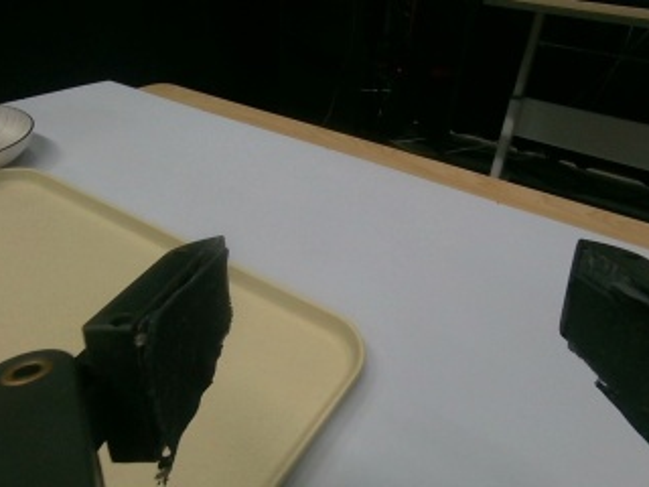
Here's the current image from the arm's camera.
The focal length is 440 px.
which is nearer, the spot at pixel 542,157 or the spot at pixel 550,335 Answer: spot at pixel 550,335
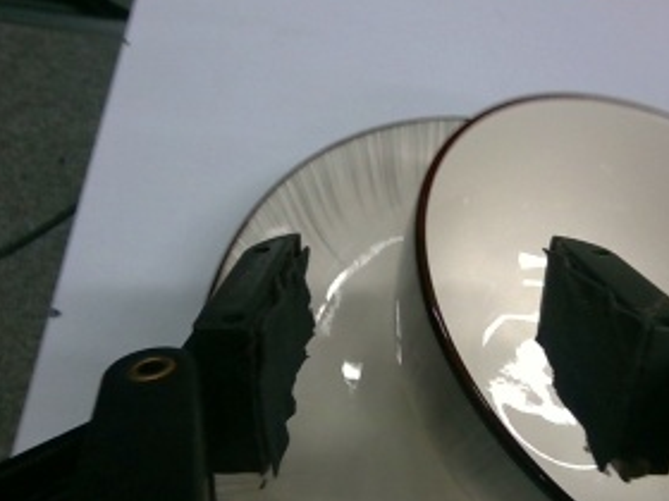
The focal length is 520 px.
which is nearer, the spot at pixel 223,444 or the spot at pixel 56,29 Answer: spot at pixel 223,444
